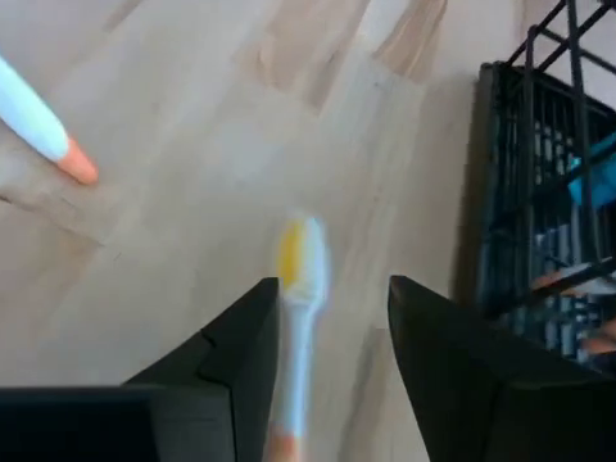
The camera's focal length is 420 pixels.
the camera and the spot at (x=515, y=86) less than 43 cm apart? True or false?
True

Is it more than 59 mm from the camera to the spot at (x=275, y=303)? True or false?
True

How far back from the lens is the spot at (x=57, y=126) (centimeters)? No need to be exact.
It's roughly 13 cm from the lens.

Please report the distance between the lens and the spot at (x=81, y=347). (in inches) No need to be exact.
4 in, roughly.

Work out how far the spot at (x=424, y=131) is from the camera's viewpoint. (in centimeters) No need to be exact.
Maybe 19 cm.

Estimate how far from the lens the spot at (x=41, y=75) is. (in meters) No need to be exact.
I'd say 0.14 m.

